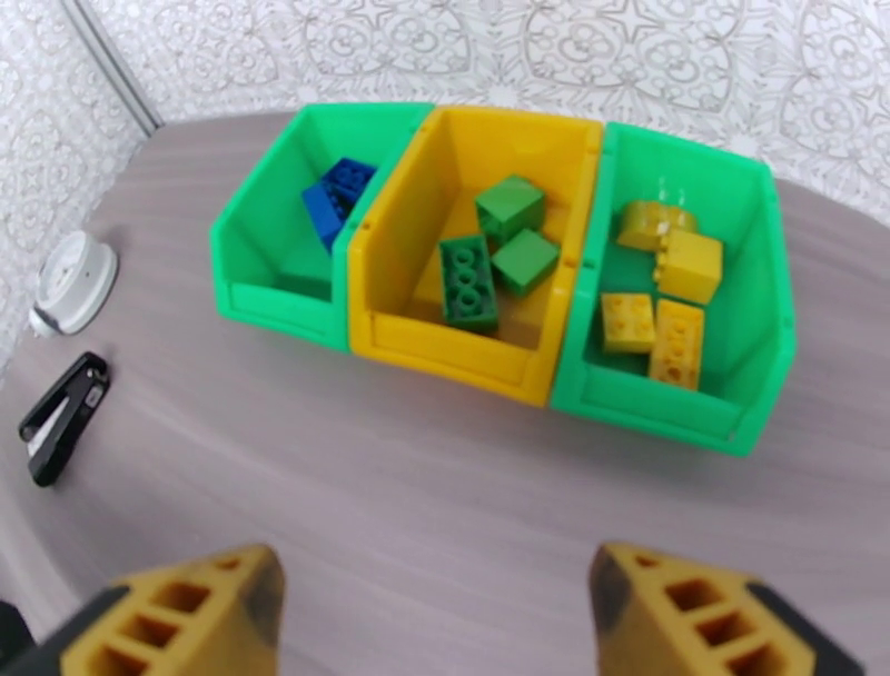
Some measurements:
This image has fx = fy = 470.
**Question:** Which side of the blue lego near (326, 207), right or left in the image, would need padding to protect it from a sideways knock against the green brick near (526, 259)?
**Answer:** right

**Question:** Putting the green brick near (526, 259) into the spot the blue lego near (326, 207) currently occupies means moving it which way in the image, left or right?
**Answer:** left

